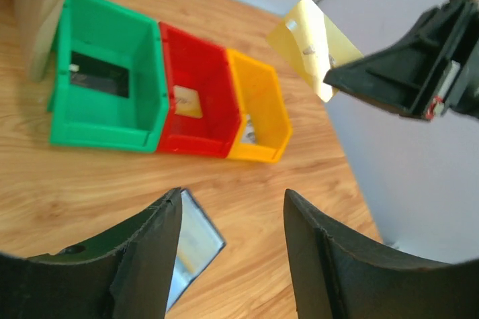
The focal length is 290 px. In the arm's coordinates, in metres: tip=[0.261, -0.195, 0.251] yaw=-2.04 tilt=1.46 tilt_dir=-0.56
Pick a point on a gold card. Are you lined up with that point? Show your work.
Gold card: pixel (308, 40)
Spot straight below the gripper: (97, 266)
Gap right in the picture ≈ 0.071 m
Gap up in the picture ≈ 0.164 m
Picture right, in the arm's axes = (cos(yaw), sin(yaw)) = (cos(-2.04), sin(-2.04)) = (-0.452, -0.892)
Picture up, in the arm's axes = (-sin(yaw), cos(yaw)) = (0.892, -0.452)
Move = gap right · picture right + gap up · picture up = 0.071 · (-0.452, -0.892) + 0.164 · (0.892, -0.452) = (0.114, -0.137) m
Goal = tip + move = (0.261, -0.195) + (0.114, -0.137) = (0.375, -0.332) m
Distance to move = √(0.114² + (-0.137)²) = 0.178 m
Lined up (within 0.02 m)? 0.178 ≥ 0.02, so no
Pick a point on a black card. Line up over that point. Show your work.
Black card: pixel (98, 75)
Spot straight below the gripper: (97, 266)
Gap right in the picture ≈ -0.060 m
Gap up in the picture ≈ 0.241 m
Picture right, in the arm's axes = (cos(yaw), sin(yaw)) = (cos(-2.04), sin(-2.04)) = (-0.452, -0.892)
Picture up, in the arm's axes = (-sin(yaw), cos(yaw)) = (0.892, -0.452)
Move = gap right · picture right + gap up · picture up = -0.060 · (-0.452, -0.892) + 0.241 · (0.892, -0.452) = (0.242, -0.055) m
Goal = tip + move = (0.261, -0.195) + (0.242, -0.055) = (0.503, -0.250) m
Distance to move = √(0.242² + (-0.055)²) = 0.248 m
Lined up already (within 0.02 m)? 0.248 ≥ 0.02, so no
